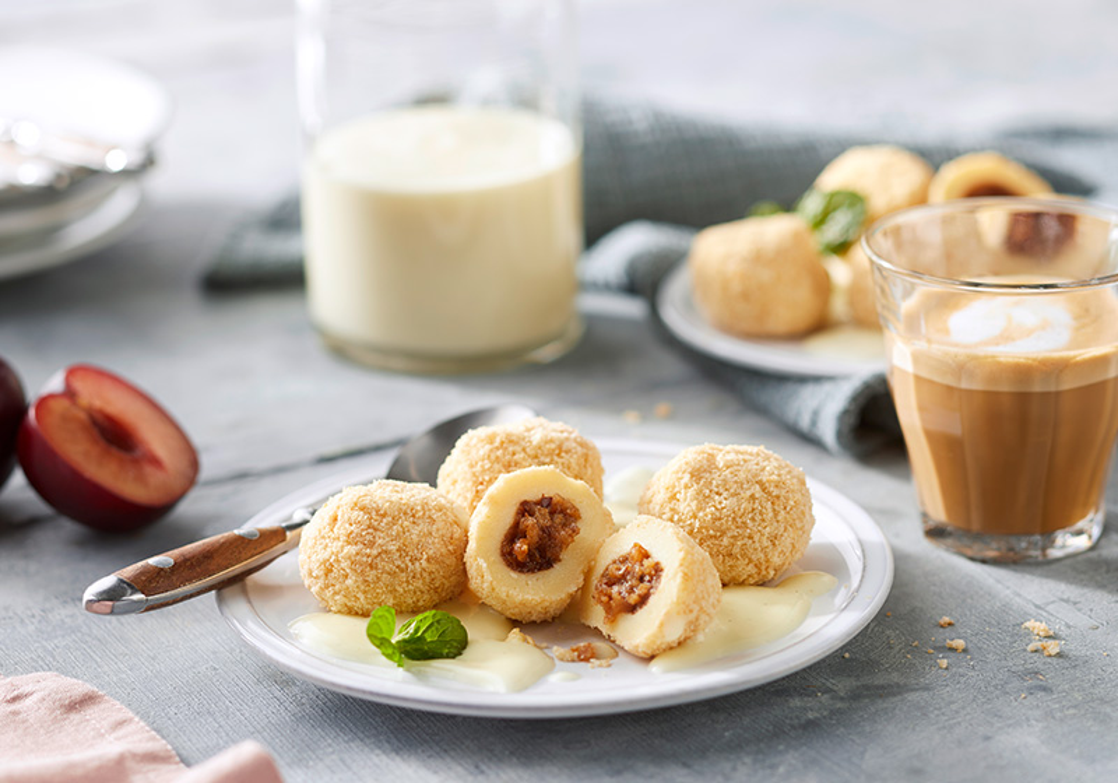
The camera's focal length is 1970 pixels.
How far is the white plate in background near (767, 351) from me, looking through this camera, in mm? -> 780 mm.
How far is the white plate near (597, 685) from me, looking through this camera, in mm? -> 541 mm.
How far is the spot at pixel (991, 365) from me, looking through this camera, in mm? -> 620 mm.
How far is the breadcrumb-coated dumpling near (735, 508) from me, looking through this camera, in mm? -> 592 mm.
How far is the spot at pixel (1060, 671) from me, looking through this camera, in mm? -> 582 mm.
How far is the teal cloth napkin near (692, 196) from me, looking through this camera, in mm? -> 966 mm.
